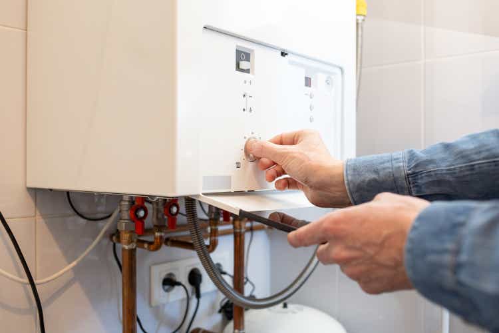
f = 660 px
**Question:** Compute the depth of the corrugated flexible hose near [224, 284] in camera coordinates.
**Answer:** 39.8 in

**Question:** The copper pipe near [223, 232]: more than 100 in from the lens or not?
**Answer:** no

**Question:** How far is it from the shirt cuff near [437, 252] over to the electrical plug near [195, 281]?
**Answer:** 24.1 in

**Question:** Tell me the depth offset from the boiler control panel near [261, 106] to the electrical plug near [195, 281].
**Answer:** 10.7 in

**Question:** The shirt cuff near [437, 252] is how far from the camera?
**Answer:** 26.7 in

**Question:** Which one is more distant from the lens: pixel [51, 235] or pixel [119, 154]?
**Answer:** pixel [51, 235]

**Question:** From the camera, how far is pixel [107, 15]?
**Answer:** 34.1 in

